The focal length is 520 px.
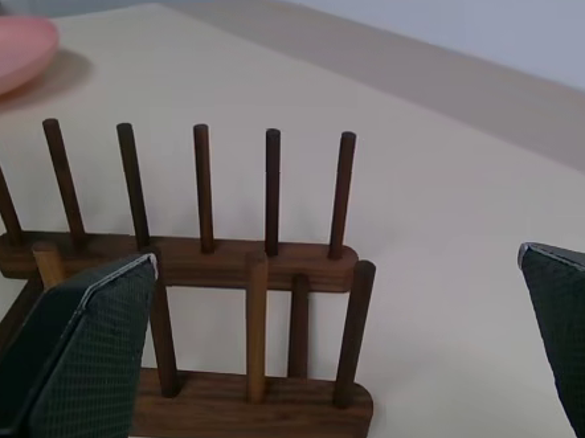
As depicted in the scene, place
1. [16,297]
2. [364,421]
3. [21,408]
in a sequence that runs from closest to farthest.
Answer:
[21,408] < [364,421] < [16,297]

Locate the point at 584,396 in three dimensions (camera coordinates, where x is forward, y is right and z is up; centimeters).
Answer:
(8.0, 4.6, -2.8)

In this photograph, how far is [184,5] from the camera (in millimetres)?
824

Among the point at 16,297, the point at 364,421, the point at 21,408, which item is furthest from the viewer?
the point at 16,297

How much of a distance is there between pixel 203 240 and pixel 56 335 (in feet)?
0.707

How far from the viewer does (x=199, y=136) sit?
0.800ft

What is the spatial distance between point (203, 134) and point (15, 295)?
139mm

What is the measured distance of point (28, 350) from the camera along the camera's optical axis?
64mm

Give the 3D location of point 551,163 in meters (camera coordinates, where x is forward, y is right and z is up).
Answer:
(0.428, 0.213, 0.046)

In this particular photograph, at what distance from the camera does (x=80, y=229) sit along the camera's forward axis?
28.2cm

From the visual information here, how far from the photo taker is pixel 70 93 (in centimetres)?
50.9

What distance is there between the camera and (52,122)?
25.0cm

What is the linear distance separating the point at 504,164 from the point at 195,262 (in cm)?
27.3

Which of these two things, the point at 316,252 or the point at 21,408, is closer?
the point at 21,408

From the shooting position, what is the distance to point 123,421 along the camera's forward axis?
0.082m

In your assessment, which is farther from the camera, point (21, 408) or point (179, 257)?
point (179, 257)

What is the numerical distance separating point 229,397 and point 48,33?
1.657 ft

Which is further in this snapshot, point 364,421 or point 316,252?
point 316,252

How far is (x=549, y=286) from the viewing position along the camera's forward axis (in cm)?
9.2

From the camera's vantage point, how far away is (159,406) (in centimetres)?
20.6

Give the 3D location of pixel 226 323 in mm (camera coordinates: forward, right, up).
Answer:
(266, -34, -54)

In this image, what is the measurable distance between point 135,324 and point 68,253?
21.1 cm

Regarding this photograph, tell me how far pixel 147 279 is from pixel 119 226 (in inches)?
9.58
